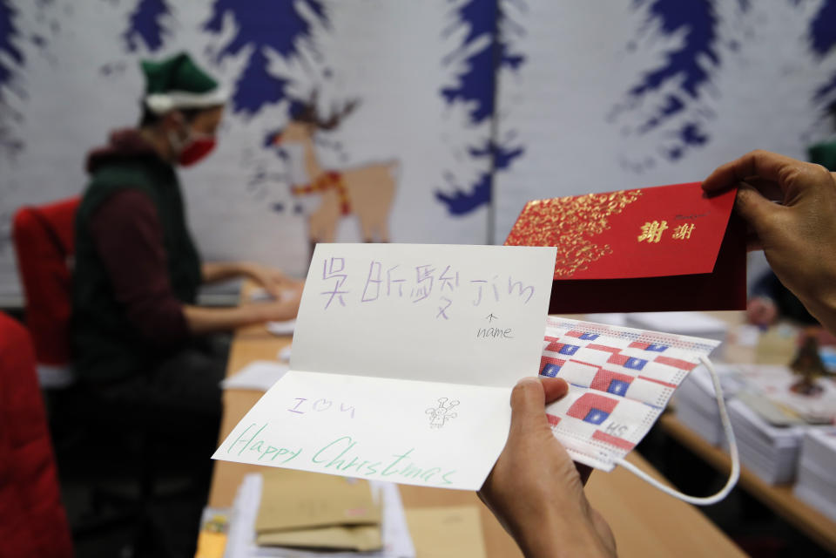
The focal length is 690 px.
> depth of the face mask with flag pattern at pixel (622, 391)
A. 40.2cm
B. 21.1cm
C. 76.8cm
A
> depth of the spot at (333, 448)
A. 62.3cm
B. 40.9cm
B
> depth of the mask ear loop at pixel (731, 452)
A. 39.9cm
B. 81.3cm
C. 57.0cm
A
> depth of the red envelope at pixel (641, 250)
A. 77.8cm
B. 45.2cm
B
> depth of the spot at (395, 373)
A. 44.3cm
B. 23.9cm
A
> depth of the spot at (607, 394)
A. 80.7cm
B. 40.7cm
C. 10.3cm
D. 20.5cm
B
